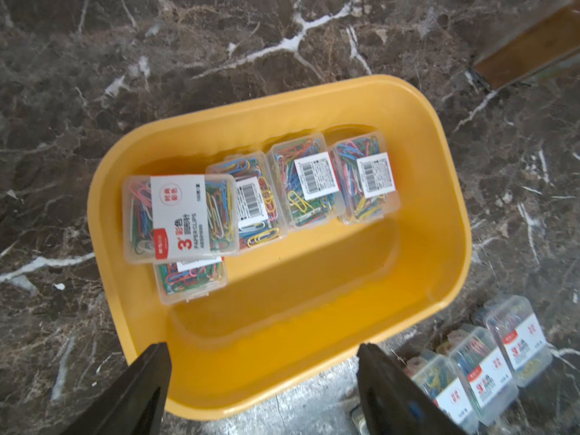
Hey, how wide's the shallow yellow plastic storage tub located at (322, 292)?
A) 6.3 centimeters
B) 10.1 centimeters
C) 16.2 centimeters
C
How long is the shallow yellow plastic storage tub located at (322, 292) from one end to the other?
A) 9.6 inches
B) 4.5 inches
A
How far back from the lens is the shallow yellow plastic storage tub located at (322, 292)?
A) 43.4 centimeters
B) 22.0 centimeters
B
